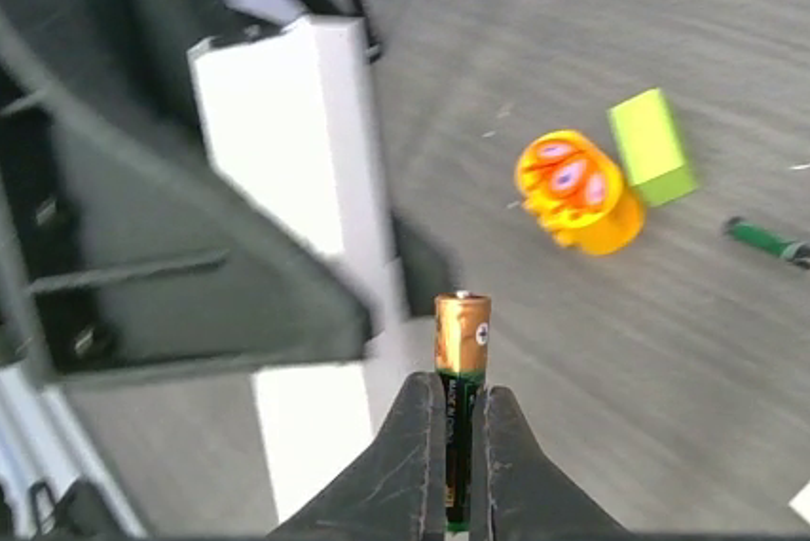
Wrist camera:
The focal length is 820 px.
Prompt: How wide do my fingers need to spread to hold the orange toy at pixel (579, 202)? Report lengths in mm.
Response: roughly 45 mm

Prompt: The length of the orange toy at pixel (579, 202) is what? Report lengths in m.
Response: roughly 0.071 m

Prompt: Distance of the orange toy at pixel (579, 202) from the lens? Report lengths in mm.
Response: roughly 393 mm

